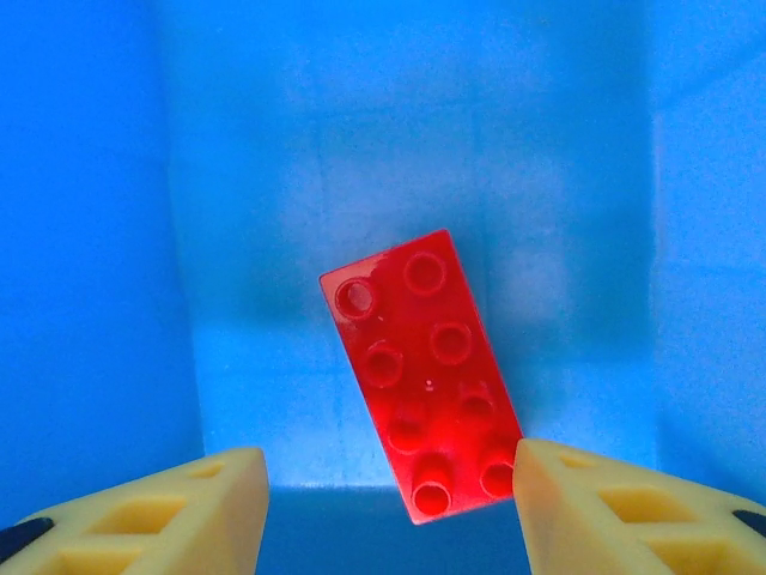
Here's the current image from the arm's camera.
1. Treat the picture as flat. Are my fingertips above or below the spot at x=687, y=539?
Above.
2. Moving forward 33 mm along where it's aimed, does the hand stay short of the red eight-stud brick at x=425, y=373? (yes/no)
No.
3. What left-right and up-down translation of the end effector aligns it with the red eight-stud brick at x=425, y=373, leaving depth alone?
Right 8 mm and up 10 mm.
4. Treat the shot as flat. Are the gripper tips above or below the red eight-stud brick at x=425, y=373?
Below.
